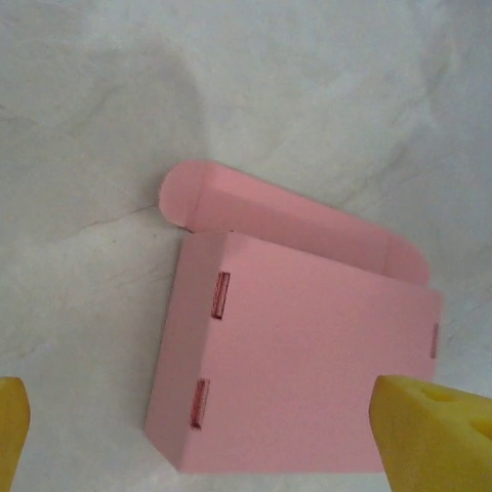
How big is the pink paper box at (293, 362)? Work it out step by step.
Real size ≈ 15.4 cm
Opposite edges: (286, 471), (304, 199)
Size in pixels = √((304 - 286)² + (471 - 199)²) = 273 px
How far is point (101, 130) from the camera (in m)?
0.201
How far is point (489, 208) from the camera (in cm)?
35.0
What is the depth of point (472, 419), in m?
0.069
